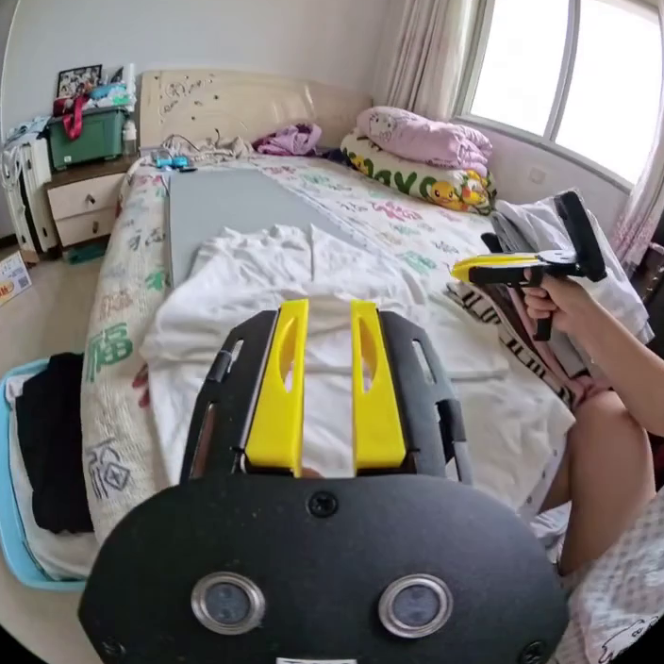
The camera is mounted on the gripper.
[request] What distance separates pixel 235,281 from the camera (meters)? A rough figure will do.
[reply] 0.44 m
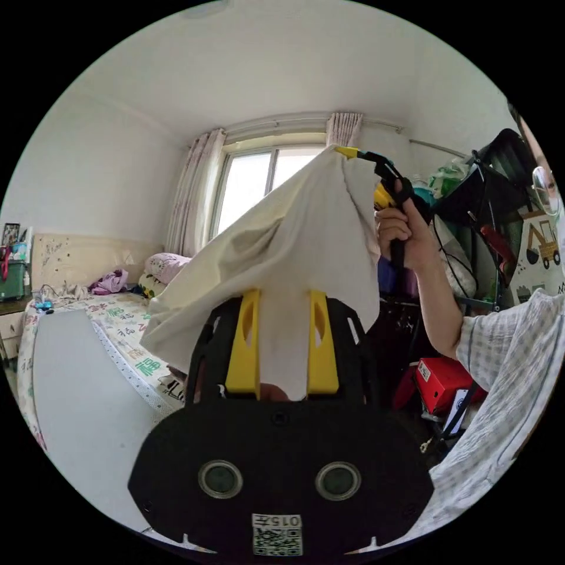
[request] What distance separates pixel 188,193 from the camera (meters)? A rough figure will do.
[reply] 1.80 m
